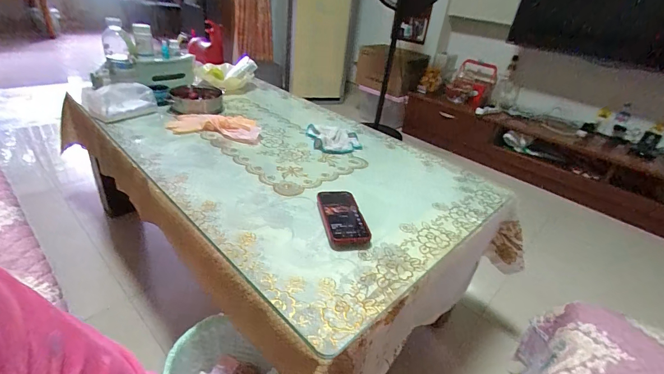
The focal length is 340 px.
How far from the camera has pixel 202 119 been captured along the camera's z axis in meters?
1.012

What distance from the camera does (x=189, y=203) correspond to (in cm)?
69.2

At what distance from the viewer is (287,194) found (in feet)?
2.493

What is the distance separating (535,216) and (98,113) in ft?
6.631

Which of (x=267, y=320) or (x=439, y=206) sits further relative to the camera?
(x=439, y=206)

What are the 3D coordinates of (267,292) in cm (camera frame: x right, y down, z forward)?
(-10.0, 16.3, 52.0)

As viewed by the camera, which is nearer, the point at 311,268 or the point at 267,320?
the point at 267,320

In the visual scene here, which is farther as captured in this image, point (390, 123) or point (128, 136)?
point (390, 123)

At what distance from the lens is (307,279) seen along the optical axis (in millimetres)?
551

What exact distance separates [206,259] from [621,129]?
2.562 m

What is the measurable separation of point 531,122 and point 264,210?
2.211 meters

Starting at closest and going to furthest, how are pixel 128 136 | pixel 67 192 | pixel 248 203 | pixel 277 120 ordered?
pixel 248 203
pixel 128 136
pixel 277 120
pixel 67 192

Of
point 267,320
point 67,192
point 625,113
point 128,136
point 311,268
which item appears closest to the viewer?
point 267,320

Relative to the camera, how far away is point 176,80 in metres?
1.199

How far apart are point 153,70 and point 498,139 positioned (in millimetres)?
2101

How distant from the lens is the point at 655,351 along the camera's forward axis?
2.100 ft

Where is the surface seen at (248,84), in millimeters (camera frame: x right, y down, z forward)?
(-361, -443, 1465)

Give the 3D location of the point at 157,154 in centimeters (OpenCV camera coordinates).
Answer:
(-43.9, -8.3, 85.3)

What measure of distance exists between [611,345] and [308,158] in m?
0.765

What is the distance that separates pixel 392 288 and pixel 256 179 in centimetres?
41.2

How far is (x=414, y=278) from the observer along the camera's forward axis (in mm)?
581

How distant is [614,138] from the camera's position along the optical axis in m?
2.125

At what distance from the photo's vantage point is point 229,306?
0.605 metres
